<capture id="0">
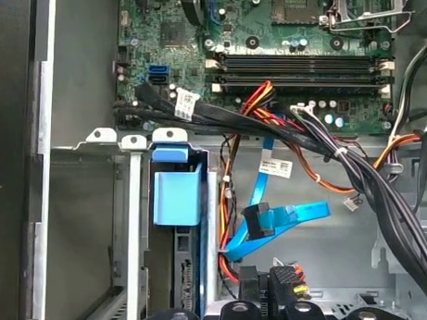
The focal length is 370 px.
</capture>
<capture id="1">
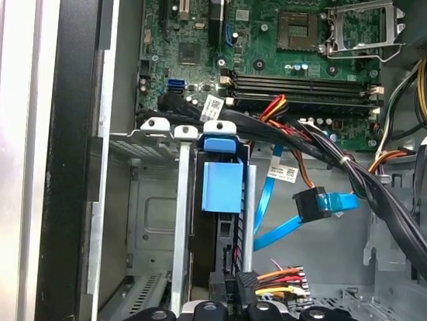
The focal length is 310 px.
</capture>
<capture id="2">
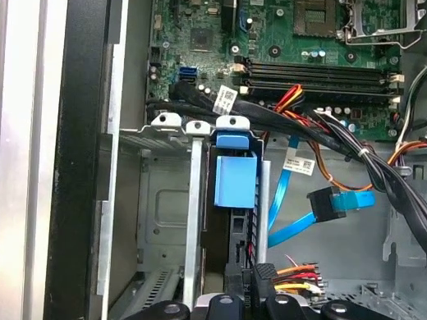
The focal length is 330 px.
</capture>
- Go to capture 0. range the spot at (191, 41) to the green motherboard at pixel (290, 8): 93 mm
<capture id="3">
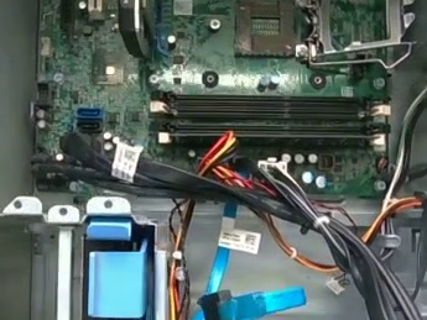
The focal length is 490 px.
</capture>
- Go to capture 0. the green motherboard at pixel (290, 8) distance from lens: 316 mm
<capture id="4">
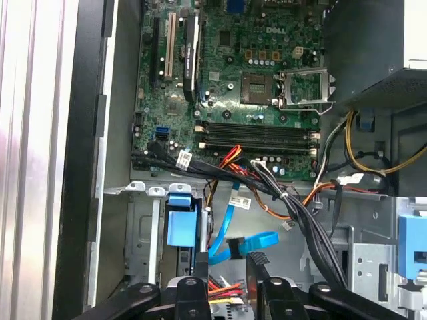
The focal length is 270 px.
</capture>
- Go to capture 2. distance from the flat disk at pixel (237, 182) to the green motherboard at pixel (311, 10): 230 mm
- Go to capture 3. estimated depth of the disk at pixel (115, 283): 191 mm
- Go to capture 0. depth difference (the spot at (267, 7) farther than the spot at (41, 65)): 141 mm
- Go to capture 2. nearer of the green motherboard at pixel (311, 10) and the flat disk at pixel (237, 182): the flat disk
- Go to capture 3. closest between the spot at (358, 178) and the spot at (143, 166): the spot at (143, 166)
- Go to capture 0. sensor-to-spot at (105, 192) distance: 321 mm
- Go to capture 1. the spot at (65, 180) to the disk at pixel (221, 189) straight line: 76 mm
